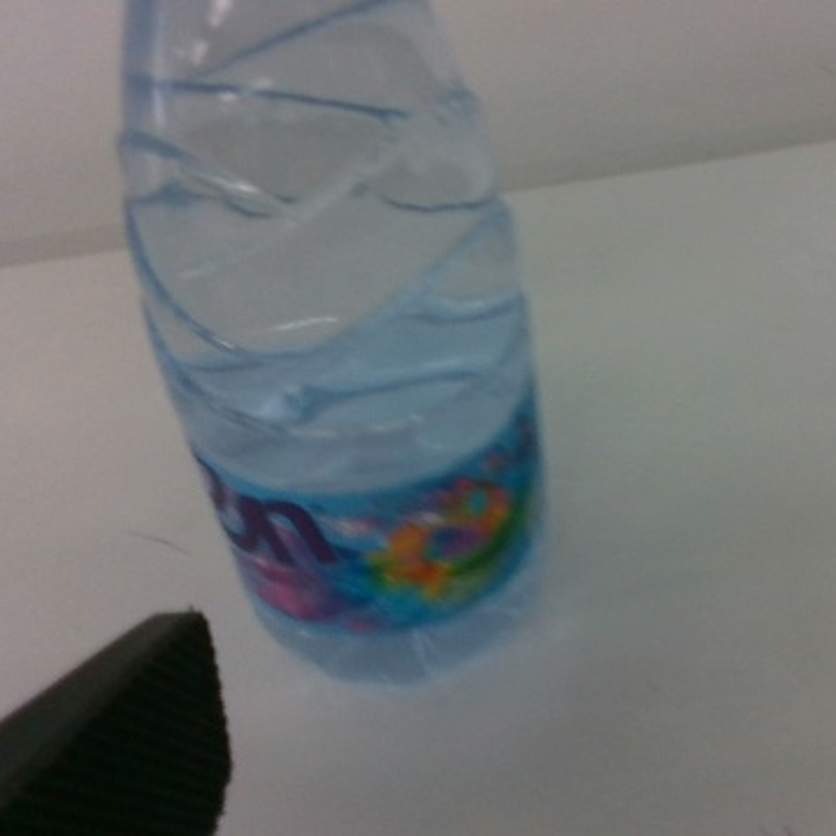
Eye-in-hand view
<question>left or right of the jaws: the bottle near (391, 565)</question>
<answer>Left.</answer>
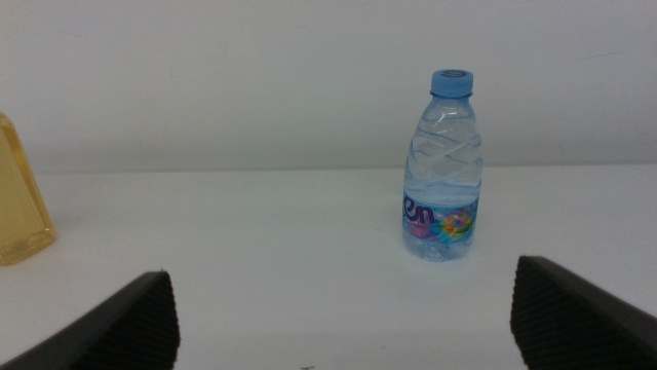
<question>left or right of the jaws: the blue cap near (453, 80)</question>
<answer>Right.</answer>
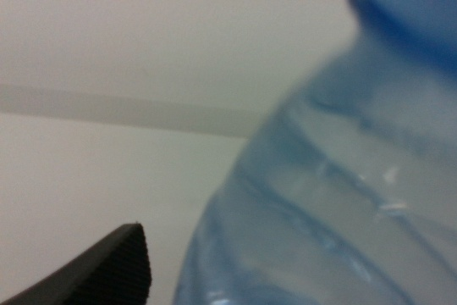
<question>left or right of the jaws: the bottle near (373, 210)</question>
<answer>Right.</answer>
